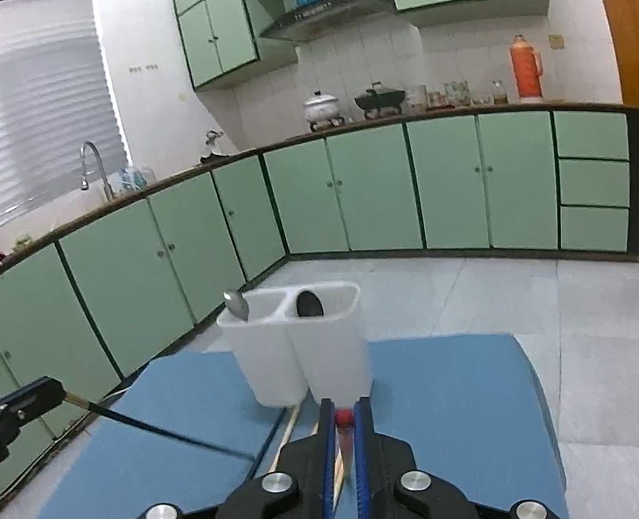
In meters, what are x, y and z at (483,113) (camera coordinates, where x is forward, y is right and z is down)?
(1.556, 0.752, -0.713)

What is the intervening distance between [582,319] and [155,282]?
5.980 ft

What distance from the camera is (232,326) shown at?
1.229 ft

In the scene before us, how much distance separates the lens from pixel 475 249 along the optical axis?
186.2 cm

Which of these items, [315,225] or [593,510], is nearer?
[593,510]

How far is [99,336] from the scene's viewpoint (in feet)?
4.538

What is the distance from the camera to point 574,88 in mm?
1655

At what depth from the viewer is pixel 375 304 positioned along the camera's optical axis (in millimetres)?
1670

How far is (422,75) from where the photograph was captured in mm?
2110

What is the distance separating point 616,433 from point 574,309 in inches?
25.56

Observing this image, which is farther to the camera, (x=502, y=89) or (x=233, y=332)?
(x=502, y=89)

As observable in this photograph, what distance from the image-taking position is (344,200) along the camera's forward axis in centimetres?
215.0

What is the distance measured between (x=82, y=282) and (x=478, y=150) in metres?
1.863

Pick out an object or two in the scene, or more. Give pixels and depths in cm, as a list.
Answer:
- metal spoon [237,305]: 41.9 cm
- black spoon [310,305]: 40.3 cm

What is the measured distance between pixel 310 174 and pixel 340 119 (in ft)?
1.397

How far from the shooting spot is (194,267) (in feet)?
6.011

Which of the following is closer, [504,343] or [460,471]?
[460,471]

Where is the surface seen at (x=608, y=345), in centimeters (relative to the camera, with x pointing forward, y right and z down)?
(97.2, 98.4, 25.7)
